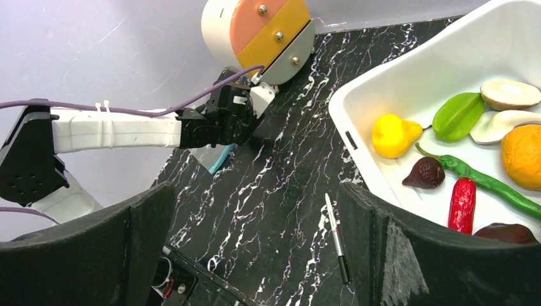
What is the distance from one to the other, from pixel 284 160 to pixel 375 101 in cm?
24.3

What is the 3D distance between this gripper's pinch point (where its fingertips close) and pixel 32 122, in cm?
35.5

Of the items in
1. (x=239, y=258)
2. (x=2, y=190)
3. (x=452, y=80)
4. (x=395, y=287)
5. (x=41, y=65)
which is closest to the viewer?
(x=395, y=287)

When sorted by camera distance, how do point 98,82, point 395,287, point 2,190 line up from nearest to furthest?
point 395,287, point 2,190, point 98,82

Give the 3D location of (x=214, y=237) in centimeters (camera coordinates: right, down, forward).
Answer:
(-12.8, 18.4, 62.3)

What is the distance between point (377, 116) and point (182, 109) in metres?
0.35

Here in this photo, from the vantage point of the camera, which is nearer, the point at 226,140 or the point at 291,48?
the point at 226,140

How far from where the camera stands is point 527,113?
0.40m

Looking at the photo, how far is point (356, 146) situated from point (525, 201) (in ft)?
0.75

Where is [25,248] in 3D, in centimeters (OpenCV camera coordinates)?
(-5.2, 2.0, 5.8)

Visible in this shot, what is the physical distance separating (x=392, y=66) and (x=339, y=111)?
0.11 meters

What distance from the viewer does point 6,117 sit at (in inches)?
23.87

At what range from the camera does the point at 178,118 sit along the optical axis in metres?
0.47

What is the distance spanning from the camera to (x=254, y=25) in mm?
618

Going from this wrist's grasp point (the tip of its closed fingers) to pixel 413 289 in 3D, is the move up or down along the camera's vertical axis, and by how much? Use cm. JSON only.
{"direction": "down", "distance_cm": 1.9}

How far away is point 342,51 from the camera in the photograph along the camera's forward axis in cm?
72.2

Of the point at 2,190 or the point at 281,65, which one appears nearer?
the point at 2,190

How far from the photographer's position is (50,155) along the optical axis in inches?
14.52

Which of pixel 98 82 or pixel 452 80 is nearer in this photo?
pixel 452 80

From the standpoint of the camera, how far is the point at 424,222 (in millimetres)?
88

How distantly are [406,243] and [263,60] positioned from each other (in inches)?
25.49

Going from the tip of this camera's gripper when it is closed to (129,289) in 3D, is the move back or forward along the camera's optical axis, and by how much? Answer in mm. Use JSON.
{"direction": "back", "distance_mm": 52}

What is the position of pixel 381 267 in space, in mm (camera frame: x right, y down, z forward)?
(38, 38, 94)

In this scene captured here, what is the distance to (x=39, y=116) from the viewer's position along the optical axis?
0.35 meters

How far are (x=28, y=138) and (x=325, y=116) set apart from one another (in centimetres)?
52.5

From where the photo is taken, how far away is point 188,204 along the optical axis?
71.9cm

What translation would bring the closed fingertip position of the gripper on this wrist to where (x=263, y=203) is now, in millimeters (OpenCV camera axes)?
(-8, 85, 452)
